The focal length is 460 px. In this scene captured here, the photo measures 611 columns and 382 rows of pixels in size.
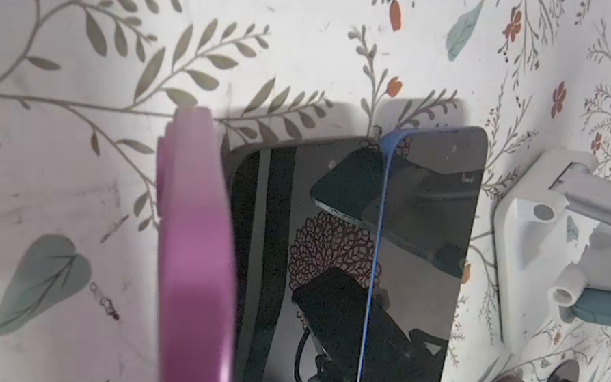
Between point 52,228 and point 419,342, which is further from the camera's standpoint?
point 419,342

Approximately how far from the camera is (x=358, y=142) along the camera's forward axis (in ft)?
0.57

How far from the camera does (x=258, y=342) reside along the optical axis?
0.16 meters

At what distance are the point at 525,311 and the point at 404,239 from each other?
0.15 m

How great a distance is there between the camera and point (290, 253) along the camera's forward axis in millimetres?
160

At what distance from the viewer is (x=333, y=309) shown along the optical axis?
0.18 meters

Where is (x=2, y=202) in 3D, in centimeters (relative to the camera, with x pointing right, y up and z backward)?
(-7.2, -0.2, -9.7)

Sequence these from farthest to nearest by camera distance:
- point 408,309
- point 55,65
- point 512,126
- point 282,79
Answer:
point 512,126 → point 408,309 → point 282,79 → point 55,65

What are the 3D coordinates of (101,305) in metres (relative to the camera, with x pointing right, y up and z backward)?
(-0.057, -0.030, -0.118)

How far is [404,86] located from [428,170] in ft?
0.11

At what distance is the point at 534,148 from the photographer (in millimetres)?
297

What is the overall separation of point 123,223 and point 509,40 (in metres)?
0.21

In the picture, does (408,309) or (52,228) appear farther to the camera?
(408,309)

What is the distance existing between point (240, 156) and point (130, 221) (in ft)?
0.12

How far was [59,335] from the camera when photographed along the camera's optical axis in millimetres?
110

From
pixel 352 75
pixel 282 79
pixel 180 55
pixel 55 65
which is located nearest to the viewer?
pixel 55 65

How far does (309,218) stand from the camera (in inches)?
6.44

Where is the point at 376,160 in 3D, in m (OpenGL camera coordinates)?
(0.024, 0.010, -0.183)

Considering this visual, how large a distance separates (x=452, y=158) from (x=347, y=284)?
69mm

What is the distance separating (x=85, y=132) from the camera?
110mm

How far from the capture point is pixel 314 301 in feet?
0.57

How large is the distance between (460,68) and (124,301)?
175 millimetres
